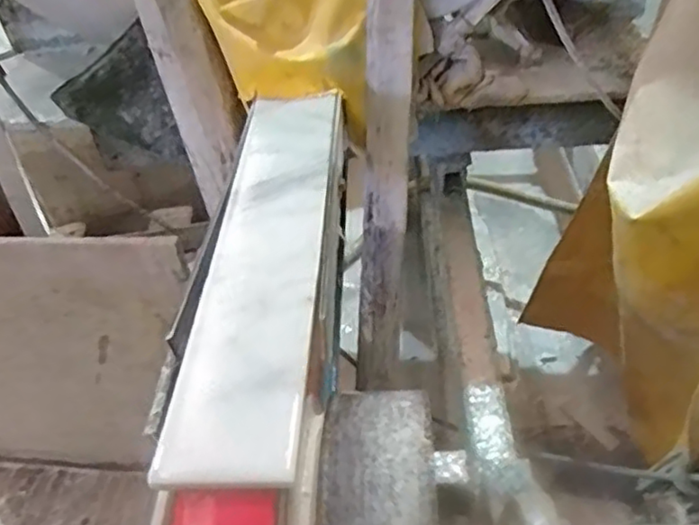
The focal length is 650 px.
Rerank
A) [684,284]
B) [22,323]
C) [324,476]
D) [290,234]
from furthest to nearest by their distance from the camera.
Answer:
[22,323] > [684,284] > [290,234] > [324,476]

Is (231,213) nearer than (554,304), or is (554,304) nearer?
(231,213)

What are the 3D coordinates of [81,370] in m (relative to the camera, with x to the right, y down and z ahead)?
(-0.447, 0.180, 1.094)

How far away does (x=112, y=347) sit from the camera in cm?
104.1

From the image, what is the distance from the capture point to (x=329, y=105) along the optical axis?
0.778m

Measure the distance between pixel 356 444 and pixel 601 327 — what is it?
783mm

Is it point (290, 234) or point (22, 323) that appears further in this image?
point (22, 323)

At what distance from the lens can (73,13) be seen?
39.20 inches

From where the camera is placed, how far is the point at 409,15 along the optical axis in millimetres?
836

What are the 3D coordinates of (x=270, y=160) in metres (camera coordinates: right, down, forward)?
(-0.085, -0.111, 0.711)

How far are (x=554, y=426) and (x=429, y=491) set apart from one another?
3.182 feet

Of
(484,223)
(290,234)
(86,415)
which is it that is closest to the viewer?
(290,234)

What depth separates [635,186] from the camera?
74.4 centimetres

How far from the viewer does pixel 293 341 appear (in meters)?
0.518

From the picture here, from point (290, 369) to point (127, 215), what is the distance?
1360 mm

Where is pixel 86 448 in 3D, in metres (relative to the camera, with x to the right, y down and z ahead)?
(-0.505, 0.357, 1.255)

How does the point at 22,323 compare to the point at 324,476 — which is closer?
the point at 324,476

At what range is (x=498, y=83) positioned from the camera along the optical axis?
0.890 m

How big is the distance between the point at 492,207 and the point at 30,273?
119.6 centimetres

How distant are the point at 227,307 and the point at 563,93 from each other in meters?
0.590

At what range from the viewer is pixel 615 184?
2.485 feet

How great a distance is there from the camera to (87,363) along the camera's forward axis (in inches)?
42.46

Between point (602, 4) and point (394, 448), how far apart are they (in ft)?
2.897
